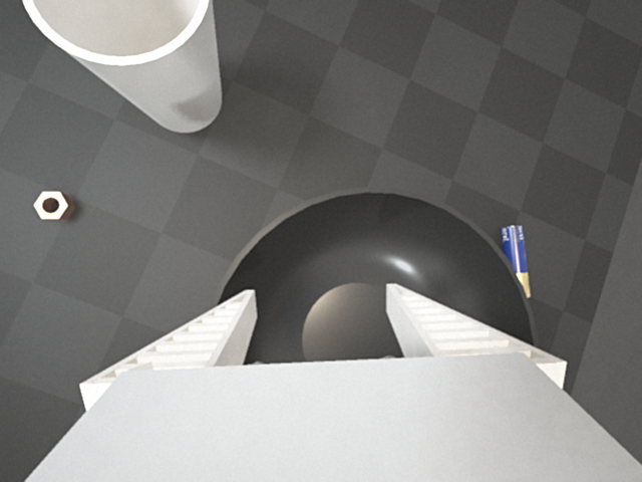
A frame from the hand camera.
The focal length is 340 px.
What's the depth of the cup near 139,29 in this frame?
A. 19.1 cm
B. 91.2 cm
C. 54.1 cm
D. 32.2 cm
A
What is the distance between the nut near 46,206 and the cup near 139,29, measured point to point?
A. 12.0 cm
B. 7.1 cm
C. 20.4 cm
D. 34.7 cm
A
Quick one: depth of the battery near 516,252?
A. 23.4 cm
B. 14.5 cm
A
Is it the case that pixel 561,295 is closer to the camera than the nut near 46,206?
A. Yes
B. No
B
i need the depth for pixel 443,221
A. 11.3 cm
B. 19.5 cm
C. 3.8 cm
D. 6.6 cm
B
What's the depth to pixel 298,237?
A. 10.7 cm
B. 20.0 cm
B
